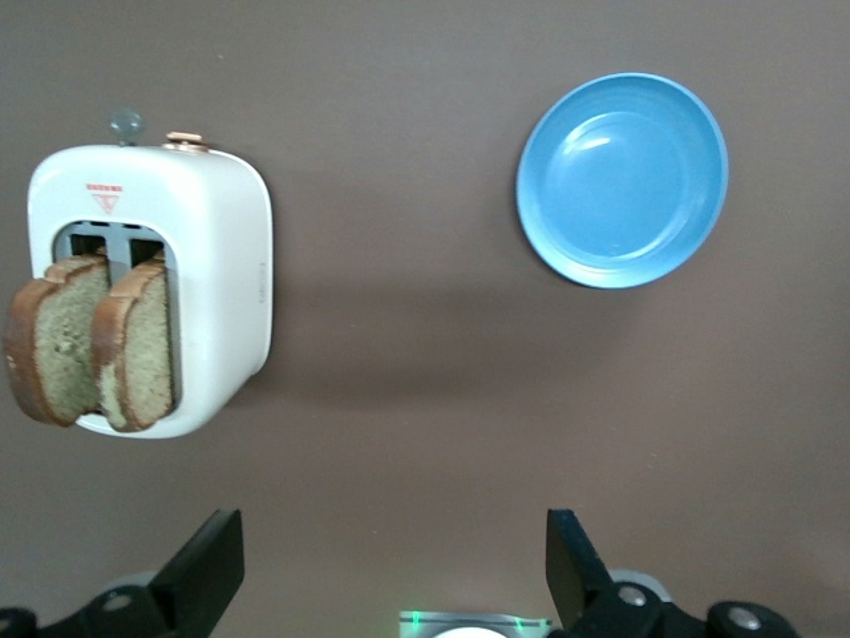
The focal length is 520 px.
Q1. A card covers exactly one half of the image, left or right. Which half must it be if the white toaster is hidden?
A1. left

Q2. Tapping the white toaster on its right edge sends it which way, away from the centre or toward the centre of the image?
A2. away from the centre

